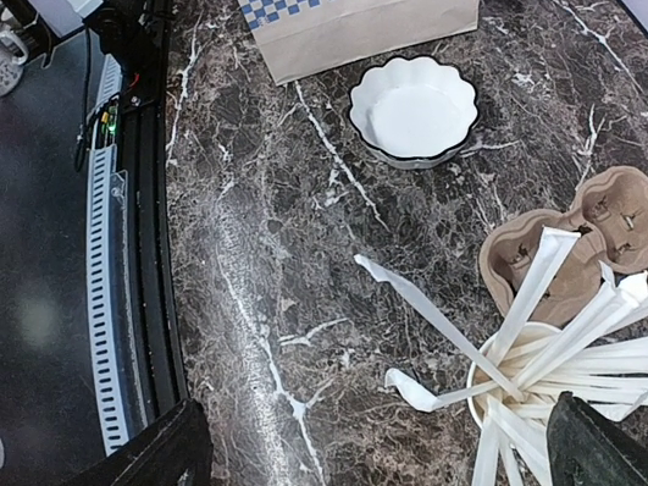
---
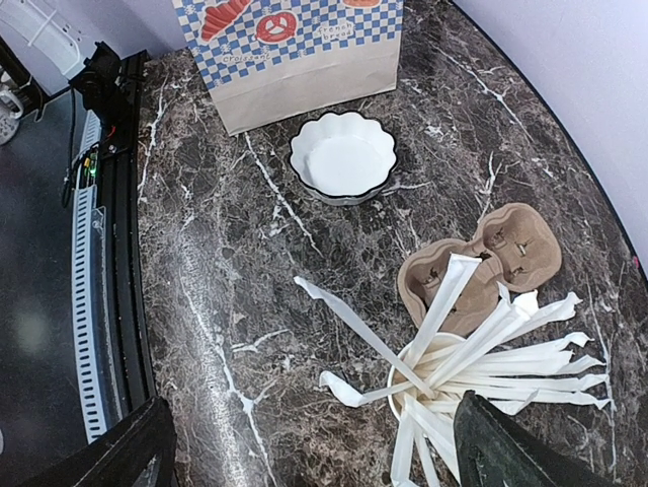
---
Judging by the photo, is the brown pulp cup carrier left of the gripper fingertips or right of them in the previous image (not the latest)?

right

